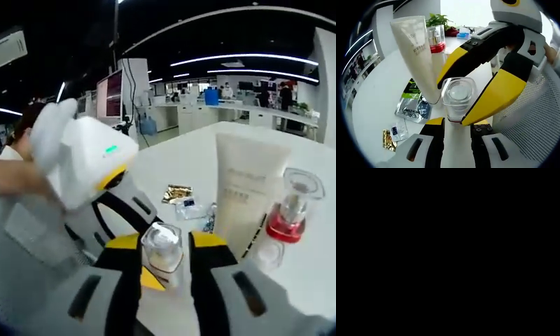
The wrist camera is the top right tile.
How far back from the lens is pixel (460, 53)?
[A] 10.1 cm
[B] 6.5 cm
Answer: B
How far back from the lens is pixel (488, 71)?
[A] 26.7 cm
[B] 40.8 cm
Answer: A
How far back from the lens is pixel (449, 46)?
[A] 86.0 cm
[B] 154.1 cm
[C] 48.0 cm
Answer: C
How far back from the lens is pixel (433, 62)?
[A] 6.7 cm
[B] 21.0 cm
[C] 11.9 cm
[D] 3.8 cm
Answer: C
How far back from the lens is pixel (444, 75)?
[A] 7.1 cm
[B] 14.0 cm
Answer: A
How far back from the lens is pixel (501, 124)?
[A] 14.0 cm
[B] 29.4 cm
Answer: A
